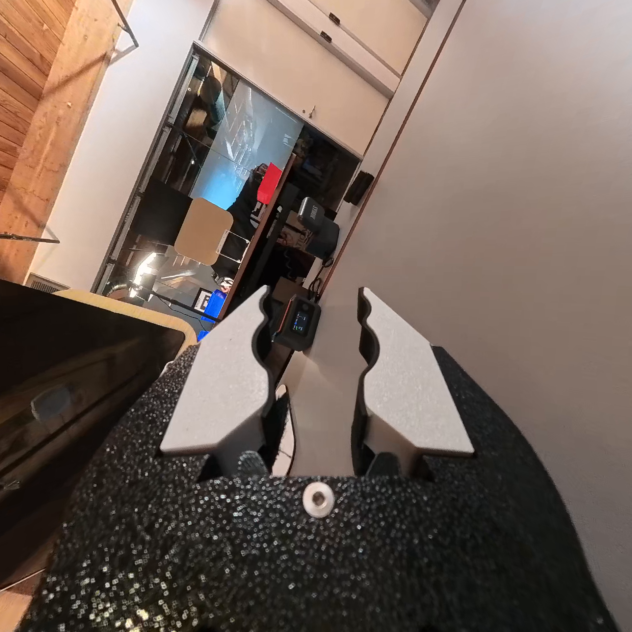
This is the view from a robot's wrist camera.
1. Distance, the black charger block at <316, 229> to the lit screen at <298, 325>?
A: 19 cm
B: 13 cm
A
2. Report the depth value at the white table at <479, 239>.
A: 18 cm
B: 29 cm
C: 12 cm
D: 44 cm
A
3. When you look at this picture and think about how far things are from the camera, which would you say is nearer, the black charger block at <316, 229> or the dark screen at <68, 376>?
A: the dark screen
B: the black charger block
A
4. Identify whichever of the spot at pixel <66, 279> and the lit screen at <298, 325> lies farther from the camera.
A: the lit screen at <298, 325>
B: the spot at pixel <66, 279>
B
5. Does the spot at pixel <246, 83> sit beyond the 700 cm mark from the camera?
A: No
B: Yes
A
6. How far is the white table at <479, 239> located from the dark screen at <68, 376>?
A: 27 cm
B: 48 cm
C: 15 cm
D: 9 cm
B
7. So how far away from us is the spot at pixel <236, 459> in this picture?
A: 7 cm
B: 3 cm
A
